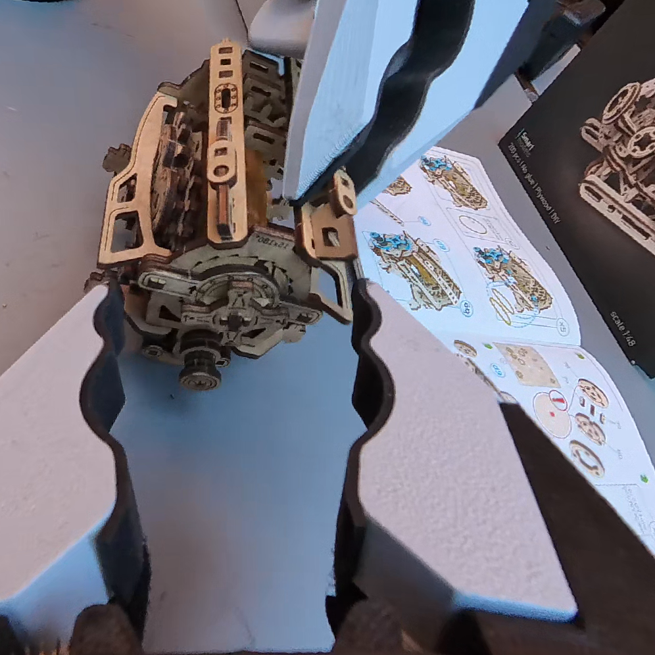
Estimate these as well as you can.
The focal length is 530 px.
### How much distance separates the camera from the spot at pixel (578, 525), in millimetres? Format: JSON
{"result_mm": 77}

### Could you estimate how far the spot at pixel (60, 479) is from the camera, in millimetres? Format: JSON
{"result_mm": 72}

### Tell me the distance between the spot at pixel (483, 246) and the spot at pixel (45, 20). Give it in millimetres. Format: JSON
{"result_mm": 260}

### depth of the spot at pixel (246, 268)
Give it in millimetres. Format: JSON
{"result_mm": 131}

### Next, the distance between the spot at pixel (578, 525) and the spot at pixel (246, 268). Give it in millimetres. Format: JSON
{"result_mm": 86}

